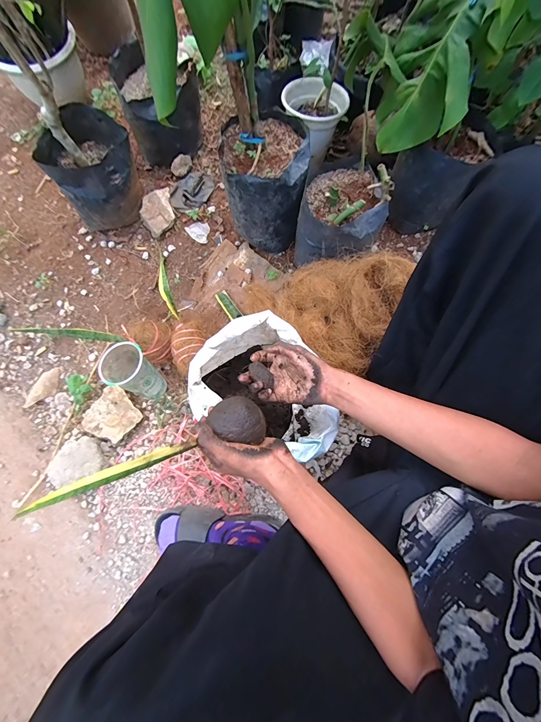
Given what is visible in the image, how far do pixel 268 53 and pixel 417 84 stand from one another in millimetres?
443

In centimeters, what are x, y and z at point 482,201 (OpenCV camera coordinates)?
(19.6, -14.8, 27.1)

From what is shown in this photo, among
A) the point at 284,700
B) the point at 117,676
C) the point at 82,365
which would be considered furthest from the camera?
the point at 82,365

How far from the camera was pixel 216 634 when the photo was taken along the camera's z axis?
8.30 inches

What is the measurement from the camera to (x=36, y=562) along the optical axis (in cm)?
60.9

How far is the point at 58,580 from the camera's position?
1.965ft

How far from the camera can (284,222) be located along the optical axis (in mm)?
674

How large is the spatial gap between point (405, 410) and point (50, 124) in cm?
89.8

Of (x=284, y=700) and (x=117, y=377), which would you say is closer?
(x=284, y=700)

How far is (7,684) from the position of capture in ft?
1.801

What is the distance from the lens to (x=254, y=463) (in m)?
0.337

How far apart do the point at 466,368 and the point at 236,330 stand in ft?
1.050

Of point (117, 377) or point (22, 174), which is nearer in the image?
point (117, 377)

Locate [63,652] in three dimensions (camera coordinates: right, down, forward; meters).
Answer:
(-0.403, 0.568, 0.569)

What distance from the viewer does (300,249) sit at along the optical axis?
0.679m

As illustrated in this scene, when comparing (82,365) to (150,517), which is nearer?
(150,517)

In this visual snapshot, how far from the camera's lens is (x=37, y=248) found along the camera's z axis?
2.660ft

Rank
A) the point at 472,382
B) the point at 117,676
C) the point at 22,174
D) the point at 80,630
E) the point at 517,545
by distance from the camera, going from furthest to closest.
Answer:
1. the point at 22,174
2. the point at 80,630
3. the point at 472,382
4. the point at 517,545
5. the point at 117,676

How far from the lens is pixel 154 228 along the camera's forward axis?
2.549 feet

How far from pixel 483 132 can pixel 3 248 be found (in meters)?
1.220

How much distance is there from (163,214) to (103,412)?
53.1cm

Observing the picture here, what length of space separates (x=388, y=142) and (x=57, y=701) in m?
0.844

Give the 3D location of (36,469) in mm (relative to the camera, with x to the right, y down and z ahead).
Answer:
(-525, 243, 655)
